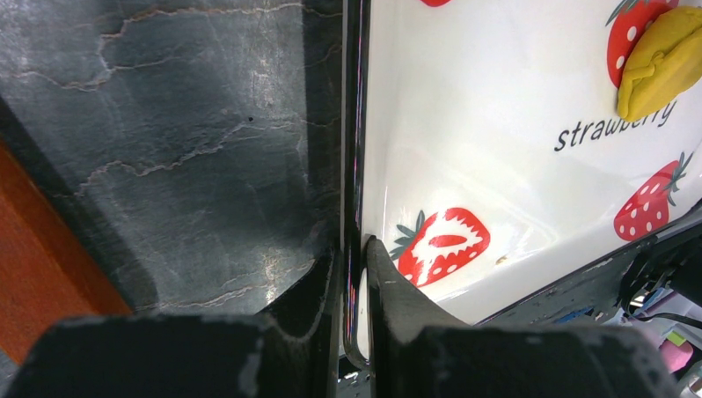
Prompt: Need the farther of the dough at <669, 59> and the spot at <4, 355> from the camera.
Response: The dough at <669, 59> is further away.

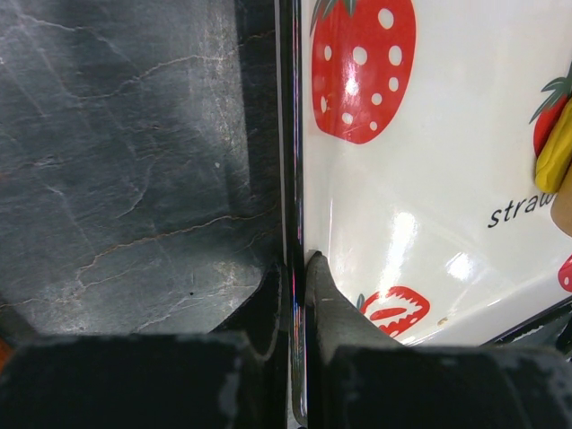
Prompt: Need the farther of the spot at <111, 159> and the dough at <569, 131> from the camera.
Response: The dough at <569, 131> is further away.

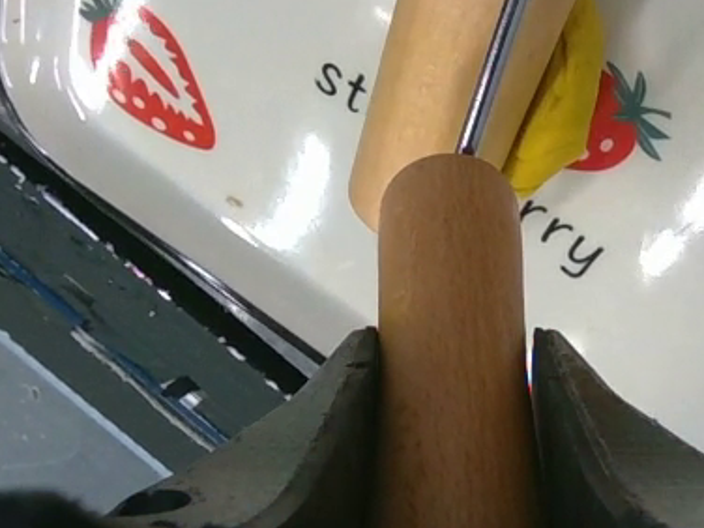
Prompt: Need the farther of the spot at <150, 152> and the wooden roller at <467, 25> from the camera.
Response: The spot at <150, 152> is further away.

